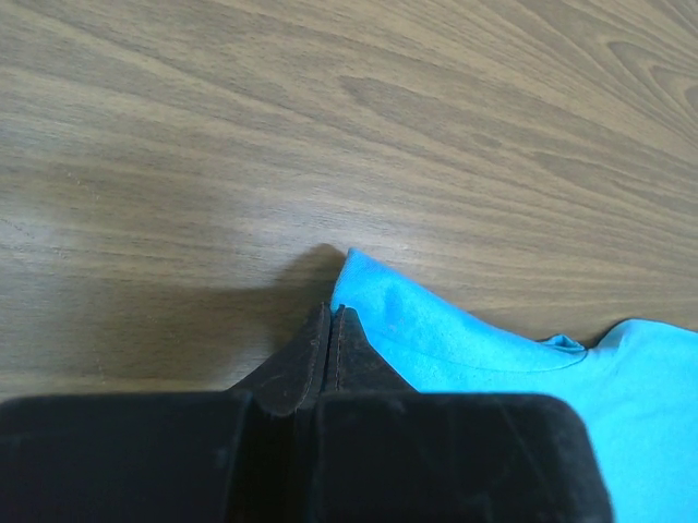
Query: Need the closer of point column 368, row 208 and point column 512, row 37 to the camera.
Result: point column 368, row 208
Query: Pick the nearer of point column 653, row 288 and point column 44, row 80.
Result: point column 44, row 80
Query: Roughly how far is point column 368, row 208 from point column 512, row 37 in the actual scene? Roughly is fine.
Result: 12 cm
